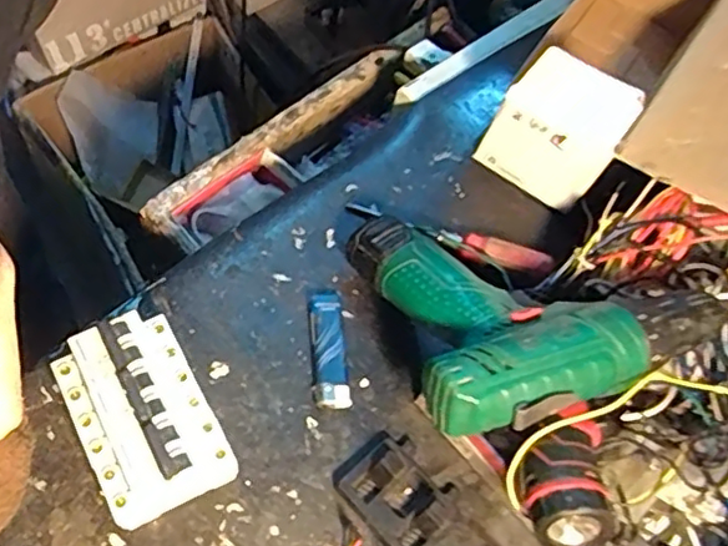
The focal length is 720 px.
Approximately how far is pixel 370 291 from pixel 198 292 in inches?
4.97

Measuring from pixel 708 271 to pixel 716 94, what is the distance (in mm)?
126

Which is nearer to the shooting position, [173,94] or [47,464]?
[47,464]

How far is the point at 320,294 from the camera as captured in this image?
51.6 centimetres

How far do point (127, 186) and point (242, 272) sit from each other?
771 mm

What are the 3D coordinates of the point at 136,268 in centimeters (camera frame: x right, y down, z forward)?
(-33.3, -0.7, 101.4)

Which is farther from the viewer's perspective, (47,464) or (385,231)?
(385,231)

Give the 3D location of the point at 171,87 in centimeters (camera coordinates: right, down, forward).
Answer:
(-34.4, -32.9, 125.5)

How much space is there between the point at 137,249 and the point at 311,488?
69.8cm

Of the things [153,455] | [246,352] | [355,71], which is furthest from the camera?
[355,71]

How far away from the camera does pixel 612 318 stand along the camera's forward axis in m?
0.429

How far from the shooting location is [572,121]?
0.517 m

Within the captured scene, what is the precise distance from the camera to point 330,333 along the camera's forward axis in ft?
1.642

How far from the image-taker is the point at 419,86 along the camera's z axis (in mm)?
621

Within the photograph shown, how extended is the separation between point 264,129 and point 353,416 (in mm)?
306

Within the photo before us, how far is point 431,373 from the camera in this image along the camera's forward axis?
401mm

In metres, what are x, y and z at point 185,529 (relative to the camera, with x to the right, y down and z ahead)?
(-0.112, 0.161, 0.433)

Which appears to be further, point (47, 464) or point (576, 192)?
point (576, 192)

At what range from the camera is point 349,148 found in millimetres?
696

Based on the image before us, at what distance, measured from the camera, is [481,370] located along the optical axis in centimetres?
39.6

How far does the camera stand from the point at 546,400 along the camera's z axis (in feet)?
1.315

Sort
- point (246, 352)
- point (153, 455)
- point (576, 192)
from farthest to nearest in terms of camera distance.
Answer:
point (576, 192)
point (246, 352)
point (153, 455)

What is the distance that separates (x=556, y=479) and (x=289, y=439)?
16.8 centimetres
